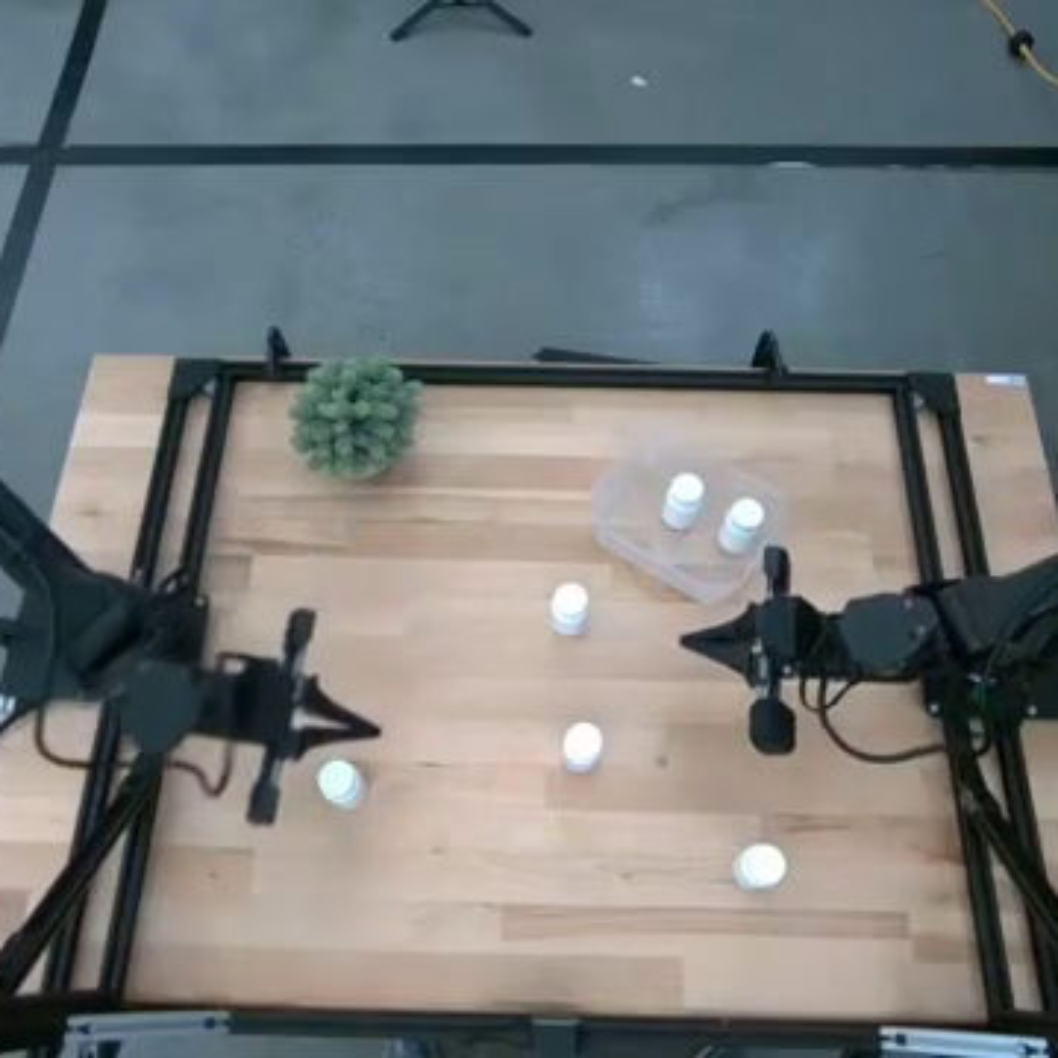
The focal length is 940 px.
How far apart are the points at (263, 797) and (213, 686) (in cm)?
10.0
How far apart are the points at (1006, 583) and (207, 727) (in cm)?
67.3
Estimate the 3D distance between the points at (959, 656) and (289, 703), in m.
0.557
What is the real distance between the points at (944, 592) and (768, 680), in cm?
17.0
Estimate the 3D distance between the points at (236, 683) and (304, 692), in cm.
5.9
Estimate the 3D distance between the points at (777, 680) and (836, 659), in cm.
5.8
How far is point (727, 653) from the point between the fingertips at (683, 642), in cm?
4.9
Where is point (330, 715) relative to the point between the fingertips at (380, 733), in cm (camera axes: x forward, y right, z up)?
-2.3, -3.9, 2.0
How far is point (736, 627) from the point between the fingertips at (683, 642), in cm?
5.5
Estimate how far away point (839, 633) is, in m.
0.828
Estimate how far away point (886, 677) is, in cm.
82.0
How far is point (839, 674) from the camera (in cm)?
83.2
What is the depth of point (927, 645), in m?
0.784
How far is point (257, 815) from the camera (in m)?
0.750
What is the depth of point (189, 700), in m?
0.691
